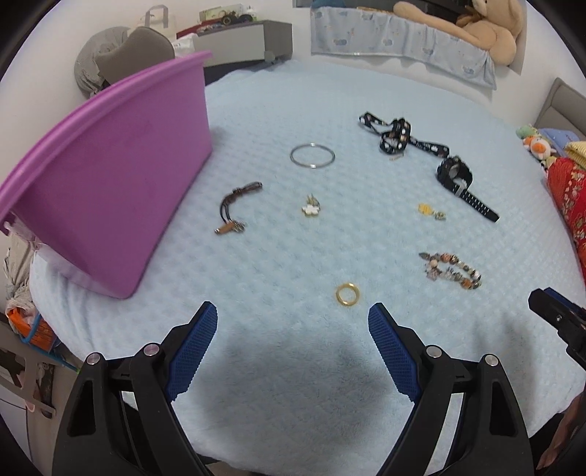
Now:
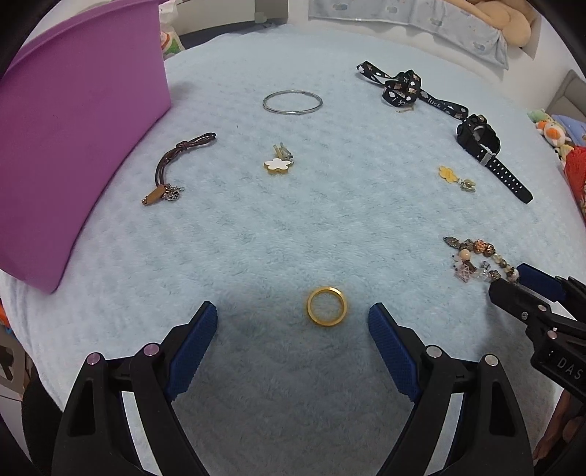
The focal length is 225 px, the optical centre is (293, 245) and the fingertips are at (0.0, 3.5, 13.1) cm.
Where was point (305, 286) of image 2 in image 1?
[334, 284]
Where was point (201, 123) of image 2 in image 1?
[244, 171]
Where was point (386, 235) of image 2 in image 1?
[381, 253]
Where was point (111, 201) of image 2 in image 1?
[181, 230]
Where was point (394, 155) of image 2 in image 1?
[387, 198]
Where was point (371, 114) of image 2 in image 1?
[371, 163]
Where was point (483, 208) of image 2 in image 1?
[452, 230]
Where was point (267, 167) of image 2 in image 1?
[304, 211]
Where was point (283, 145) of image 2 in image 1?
[313, 195]
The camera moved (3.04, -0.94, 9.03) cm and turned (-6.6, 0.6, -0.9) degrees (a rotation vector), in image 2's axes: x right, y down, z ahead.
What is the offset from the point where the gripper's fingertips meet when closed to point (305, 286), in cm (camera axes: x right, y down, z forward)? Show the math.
Match in image 1: (334, 284)
Lens distortion: small
Corrected for the turn = (334, 284) rotated by (6.6, -0.6, 0.9) degrees = (331, 258)
Shift in y = 258 − 286 = -28 px
Pixels from centre = 258 − 245 = 13 px
Depth = (focal length × move down − pixels from centre × move ahead) / shift = (225 × (-0.94) − 13 × 9.03) / (-28) = (-211.5 − 117.39) / (-28) = -328.89 / (-28) = 11.7 cm
Right of the camera = (x − centre x) × depth / focal length = (305 − 293) × 11.7 / 225 = 0.6 cm
Down from the camera = (y − centre y) × depth / focal length = (286 − 245) × 11.7 / 225 = 2.1 cm
Offset = (right, down, depth) − fingertips = (0.6, 2.1, 11.7) − (0.0, 3.5, 13.1) = (0.6, -1.4, -1.4) cm
Would the fingertips close on that exact spot? maybe
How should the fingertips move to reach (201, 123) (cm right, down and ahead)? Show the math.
Match in image 1: (244, 171)
Lens distortion: too large to triangulate
Depth by eye ≈ 21.0 cm
Right of the camera ≈ -10.4 cm
Down from the camera ≈ -13.7 cm
Offset = (right, down, depth) − fingertips = (-10.4, -13.7, 21.0) − (0.0, 3.5, 13.1) = (-10.4, -17.2, 7.9) cm
Would the fingertips close on that exact spot? no
